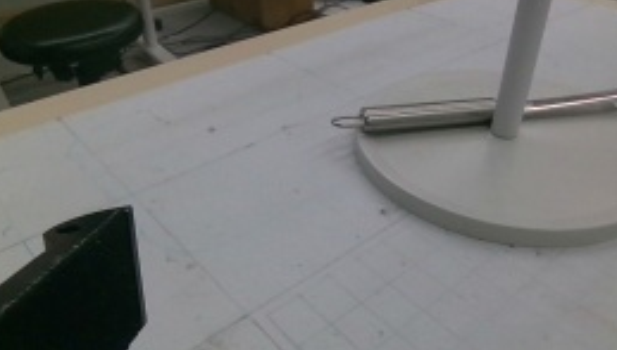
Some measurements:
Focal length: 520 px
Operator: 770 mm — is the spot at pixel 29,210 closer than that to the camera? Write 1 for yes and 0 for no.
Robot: 1
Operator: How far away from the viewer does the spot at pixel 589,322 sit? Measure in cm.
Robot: approximately 23.5 cm
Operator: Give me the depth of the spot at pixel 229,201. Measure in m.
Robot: approximately 0.322 m
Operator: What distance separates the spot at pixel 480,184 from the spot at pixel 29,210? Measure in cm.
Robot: approximately 27.3 cm
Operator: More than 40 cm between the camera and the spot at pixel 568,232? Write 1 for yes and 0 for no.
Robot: 0
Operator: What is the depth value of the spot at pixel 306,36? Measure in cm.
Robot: approximately 55.0 cm
